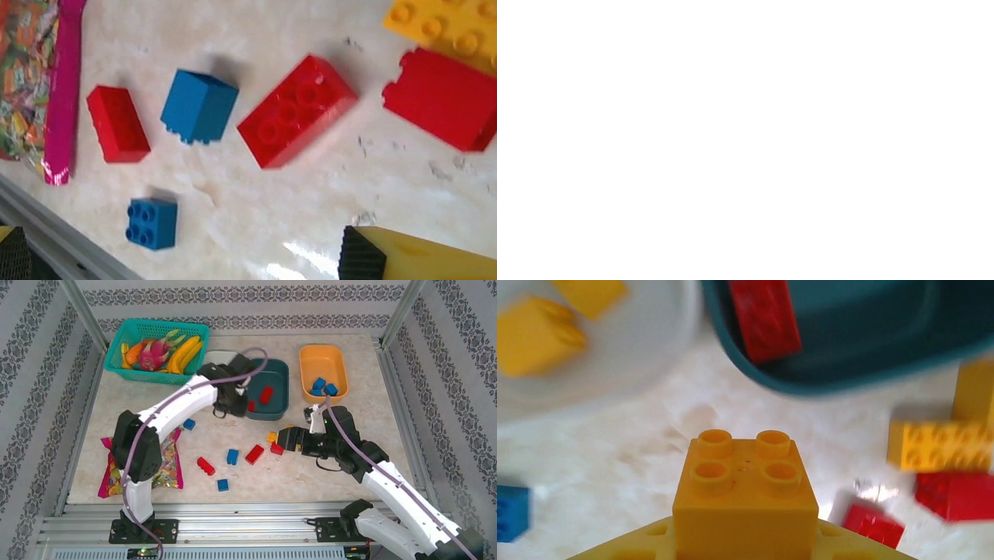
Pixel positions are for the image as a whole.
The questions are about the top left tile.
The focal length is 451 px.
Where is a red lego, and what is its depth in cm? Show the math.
Location: (449, 98)
Opposite edges: (429, 133), (466, 66)
Span in the image = √((466 - 429)² + (133 - 66)²) = 77 px
Actual span ≈ 3.1 cm
Distance = focal length · actual span / span in the image = 451 · 3.1 / 77 = 18.2 cm
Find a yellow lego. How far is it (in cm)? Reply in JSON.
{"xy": [463, 23], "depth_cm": 19.3}
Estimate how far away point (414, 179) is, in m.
0.218
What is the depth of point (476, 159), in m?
0.201
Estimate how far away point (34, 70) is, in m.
0.443
